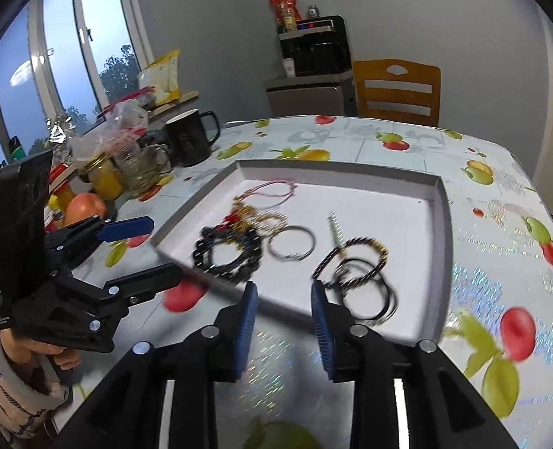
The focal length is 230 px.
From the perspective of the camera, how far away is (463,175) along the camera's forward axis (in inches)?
10.26

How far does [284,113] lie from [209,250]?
1026 millimetres

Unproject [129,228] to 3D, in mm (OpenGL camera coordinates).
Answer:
(-144, -2, -191)

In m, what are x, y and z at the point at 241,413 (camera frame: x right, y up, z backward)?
(-0.026, -0.134, -0.121)

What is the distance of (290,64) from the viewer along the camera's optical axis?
1.104 meters

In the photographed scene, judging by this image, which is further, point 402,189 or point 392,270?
point 402,189

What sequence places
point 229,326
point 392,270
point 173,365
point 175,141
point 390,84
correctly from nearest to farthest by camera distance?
1. point 173,365
2. point 229,326
3. point 392,270
4. point 175,141
5. point 390,84

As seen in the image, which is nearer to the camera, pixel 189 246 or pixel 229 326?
pixel 229 326

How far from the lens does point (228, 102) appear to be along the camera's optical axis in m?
1.260

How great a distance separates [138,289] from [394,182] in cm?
27.1

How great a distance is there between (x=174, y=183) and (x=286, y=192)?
26.5 cm

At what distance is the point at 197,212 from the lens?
0.300 metres

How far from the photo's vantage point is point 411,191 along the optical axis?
23.6 centimetres

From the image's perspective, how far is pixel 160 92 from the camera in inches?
33.89

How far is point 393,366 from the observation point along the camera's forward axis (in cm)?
6.0

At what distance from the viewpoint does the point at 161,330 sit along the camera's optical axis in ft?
0.615

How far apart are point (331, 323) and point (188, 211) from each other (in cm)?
25.5

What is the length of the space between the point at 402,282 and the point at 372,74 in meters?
1.052

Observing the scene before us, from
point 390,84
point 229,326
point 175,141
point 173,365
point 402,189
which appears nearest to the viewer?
point 173,365

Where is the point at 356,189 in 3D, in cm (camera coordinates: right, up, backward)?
(10.0, 4.4, -27.4)

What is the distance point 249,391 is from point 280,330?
0.183 ft

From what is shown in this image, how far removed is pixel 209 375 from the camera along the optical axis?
59 millimetres

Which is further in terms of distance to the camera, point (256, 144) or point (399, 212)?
point (256, 144)
